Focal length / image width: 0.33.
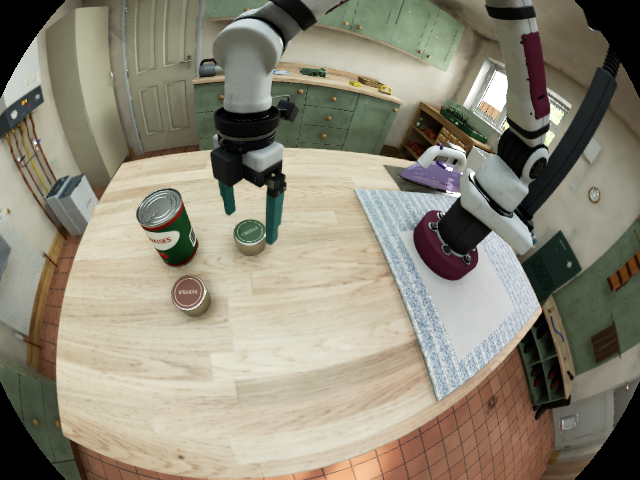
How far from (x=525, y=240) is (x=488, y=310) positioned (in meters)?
0.199

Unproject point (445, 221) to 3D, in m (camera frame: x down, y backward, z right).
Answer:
(-0.038, -0.380, 0.258)

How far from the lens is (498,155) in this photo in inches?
10.29

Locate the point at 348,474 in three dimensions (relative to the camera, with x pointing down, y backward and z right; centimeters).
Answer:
(127.6, -62.1, 15.5)

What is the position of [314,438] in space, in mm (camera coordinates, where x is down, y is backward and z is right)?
(265, -193, -7)

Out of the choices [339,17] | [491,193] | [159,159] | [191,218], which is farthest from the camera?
[339,17]

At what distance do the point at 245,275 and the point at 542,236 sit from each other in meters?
2.589

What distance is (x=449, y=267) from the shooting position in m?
0.364

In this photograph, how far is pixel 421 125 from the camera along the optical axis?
7.996 feet

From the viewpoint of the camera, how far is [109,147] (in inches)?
48.25

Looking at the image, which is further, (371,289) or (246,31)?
(371,289)

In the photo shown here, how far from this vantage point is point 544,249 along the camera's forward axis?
4.017ft

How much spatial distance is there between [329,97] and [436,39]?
54.91 inches

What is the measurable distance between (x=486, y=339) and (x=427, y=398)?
0.201 metres

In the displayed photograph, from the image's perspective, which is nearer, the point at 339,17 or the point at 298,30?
the point at 298,30

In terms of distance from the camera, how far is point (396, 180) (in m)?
0.587

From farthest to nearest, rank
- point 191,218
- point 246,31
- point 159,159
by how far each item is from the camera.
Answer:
point 159,159, point 191,218, point 246,31

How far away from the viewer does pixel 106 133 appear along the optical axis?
1117 mm

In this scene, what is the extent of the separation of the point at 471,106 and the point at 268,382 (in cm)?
345.6

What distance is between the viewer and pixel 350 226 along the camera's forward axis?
17.05 inches

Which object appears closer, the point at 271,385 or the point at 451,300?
the point at 271,385

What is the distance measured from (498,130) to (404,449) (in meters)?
3.276

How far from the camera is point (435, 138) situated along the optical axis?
7.190 ft
